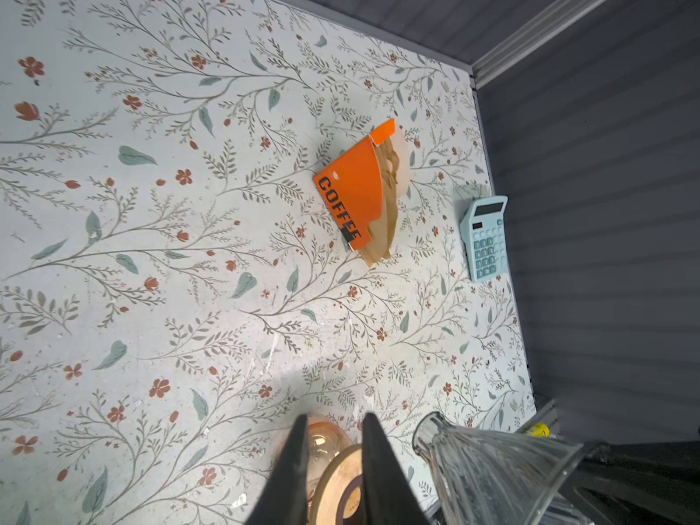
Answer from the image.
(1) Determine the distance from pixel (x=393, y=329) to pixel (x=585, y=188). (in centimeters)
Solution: I get 47.7 cm.
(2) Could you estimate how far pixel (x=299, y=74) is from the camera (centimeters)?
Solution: Estimated at 41.0 cm.
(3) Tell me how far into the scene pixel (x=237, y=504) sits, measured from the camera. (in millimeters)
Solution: Approximately 297 mm.
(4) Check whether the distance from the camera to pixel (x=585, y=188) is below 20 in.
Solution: nope
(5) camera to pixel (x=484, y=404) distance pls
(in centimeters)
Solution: Approximately 54.9 cm.
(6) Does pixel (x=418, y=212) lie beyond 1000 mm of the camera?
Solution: nope
